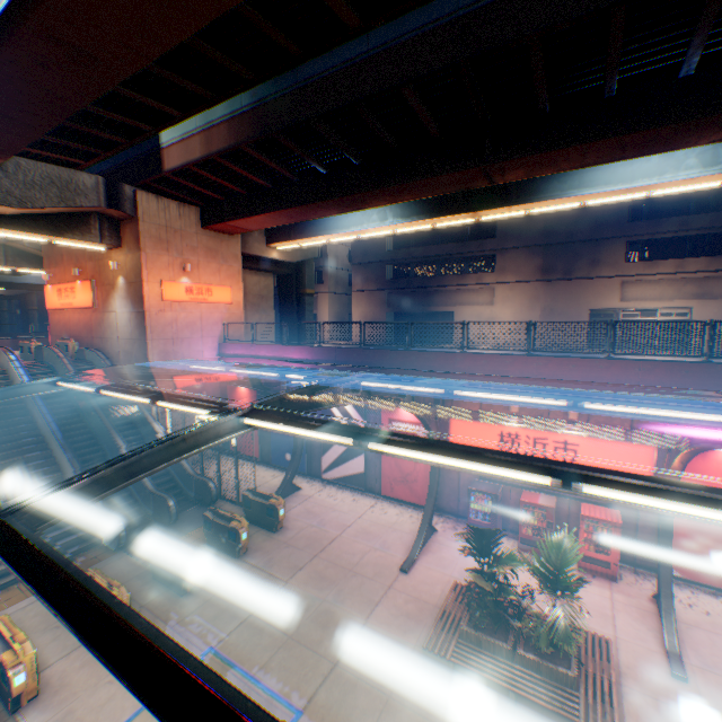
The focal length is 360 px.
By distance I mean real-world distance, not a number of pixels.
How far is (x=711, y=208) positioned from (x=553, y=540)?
1211 inches

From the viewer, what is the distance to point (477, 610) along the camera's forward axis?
8719mm

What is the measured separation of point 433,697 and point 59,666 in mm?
9162

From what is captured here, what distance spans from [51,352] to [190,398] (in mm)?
18478

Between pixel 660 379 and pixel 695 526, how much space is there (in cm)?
464

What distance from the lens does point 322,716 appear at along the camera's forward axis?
25.5 ft

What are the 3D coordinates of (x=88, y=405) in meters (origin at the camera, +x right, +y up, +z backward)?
(-13.43, -2.20, -17.80)

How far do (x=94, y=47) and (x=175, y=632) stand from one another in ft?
45.7

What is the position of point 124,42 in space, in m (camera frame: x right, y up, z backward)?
(-4.59, 6.18, -7.00)

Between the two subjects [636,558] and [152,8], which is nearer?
[152,8]

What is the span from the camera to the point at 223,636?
975cm

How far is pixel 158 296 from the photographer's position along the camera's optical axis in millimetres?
19234

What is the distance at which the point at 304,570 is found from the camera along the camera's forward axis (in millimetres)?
12336

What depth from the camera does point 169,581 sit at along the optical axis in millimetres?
11562

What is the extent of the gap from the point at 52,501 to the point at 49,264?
2841cm

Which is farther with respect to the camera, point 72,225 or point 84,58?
point 72,225

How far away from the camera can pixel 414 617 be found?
1034 centimetres

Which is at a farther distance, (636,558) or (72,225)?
(72,225)

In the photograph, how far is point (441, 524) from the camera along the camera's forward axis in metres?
15.1

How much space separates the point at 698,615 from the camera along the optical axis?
34.0 ft

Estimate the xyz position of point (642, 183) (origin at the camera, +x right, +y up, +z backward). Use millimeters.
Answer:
(11537, 7283, -14797)

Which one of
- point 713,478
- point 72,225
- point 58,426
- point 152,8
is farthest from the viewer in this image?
point 72,225

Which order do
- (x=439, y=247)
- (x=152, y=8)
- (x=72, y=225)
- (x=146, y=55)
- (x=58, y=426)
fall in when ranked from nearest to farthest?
1. (x=152, y=8)
2. (x=146, y=55)
3. (x=58, y=426)
4. (x=72, y=225)
5. (x=439, y=247)
